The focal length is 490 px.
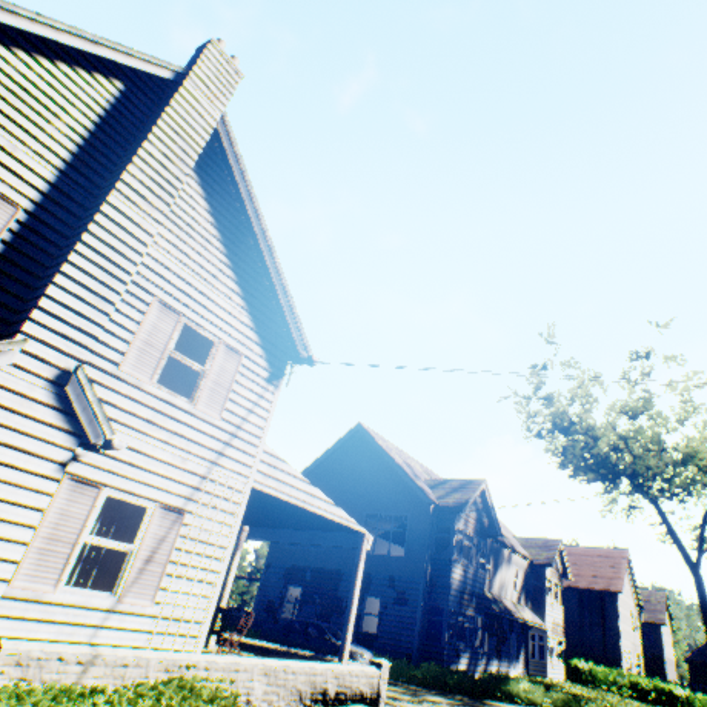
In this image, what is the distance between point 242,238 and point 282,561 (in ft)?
72.2

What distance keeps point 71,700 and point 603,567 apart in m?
49.0

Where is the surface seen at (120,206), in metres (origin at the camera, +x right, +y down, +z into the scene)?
(-4.13, -2.68, 9.18)

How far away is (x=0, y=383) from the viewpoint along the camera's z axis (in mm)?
7509

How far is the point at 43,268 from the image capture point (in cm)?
866

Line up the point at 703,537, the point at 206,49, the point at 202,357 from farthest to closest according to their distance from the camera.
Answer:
1. the point at 703,537
2. the point at 202,357
3. the point at 206,49

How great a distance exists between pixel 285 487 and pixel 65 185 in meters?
7.85

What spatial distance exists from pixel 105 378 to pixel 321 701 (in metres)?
9.05

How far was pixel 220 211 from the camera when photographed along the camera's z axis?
464 inches

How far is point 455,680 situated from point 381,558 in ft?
20.2

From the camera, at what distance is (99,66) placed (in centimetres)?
978

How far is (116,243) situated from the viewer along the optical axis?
904cm

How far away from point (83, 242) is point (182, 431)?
3.98 m

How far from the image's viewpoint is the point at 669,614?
67.0 metres

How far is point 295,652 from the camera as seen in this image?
1603cm

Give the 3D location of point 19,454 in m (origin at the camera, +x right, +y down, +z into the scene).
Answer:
(-4.65, 1.38, 7.61)

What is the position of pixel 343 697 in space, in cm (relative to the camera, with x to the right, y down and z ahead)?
(-14, 843, 1291)

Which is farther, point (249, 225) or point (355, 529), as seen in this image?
point (355, 529)

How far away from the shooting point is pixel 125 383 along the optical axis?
31.3 feet

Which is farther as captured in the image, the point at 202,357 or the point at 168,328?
the point at 202,357

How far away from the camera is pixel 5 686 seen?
24.8 feet

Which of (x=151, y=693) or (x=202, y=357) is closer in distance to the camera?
(x=151, y=693)

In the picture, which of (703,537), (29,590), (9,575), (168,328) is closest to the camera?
(9,575)
